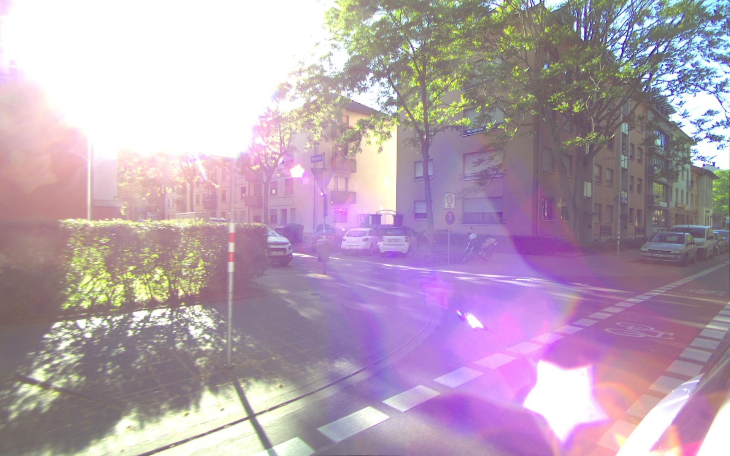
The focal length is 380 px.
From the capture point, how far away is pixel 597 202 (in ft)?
93.7

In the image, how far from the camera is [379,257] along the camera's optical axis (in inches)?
732

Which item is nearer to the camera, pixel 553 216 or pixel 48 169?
pixel 48 169

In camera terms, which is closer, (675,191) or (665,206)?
(665,206)

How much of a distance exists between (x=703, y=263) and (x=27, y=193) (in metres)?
23.6

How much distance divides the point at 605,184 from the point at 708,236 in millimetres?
10536

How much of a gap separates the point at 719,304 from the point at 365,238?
47.2 ft

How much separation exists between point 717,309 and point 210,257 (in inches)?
363

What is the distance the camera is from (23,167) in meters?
7.33

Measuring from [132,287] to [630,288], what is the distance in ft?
34.8

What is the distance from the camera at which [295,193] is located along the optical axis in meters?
35.9

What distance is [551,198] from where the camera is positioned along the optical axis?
23.8 meters

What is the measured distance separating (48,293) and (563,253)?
1899 cm

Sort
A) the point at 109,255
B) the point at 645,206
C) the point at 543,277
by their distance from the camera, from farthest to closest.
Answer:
the point at 645,206 > the point at 543,277 > the point at 109,255

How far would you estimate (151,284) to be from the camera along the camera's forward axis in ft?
20.8

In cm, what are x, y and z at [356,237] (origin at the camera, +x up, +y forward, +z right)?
(-73, 2006, -20)

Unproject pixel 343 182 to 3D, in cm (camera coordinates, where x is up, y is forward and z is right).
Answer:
(369, 3492, -157)

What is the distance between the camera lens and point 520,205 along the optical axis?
2215 centimetres

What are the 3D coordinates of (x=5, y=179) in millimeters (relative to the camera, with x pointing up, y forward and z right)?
(809, 7167, -6726)

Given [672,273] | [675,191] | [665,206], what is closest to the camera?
[672,273]

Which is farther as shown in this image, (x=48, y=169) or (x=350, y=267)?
(x=350, y=267)

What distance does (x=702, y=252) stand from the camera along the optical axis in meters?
18.0

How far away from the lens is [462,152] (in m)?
25.2
